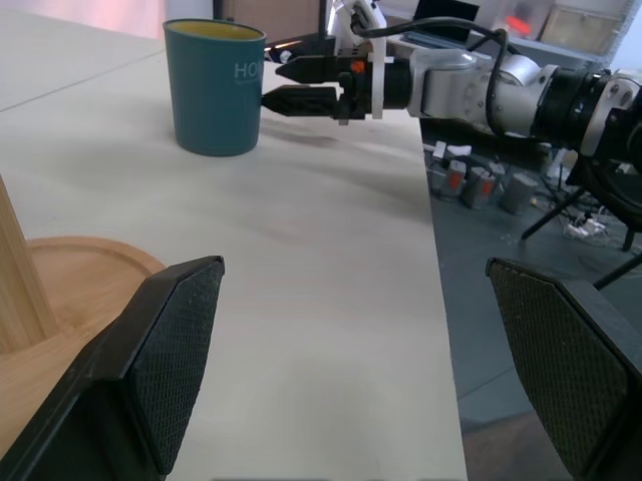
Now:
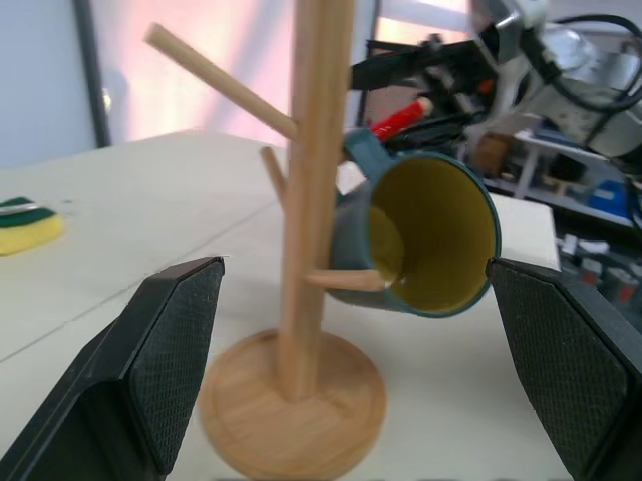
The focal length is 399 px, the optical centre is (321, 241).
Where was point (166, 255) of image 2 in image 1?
out of view
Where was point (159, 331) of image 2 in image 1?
on the gripper
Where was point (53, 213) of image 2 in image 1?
out of view
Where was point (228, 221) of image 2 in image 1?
out of view
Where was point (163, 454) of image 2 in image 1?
on the gripper
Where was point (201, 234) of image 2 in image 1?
out of view
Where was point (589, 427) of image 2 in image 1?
on the gripper
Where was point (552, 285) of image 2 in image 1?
on the gripper
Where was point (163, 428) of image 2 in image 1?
on the gripper
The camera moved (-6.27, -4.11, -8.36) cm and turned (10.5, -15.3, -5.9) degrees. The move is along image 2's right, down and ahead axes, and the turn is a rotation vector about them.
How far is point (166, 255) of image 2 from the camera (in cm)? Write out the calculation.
In image 1: out of view, so can't triangulate
Estimated depth ≈ 42.2 cm
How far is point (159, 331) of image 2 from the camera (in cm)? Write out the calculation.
In image 1: it moves with the camera, so can't triangulate
Estimated depth ≈ 6.6 cm
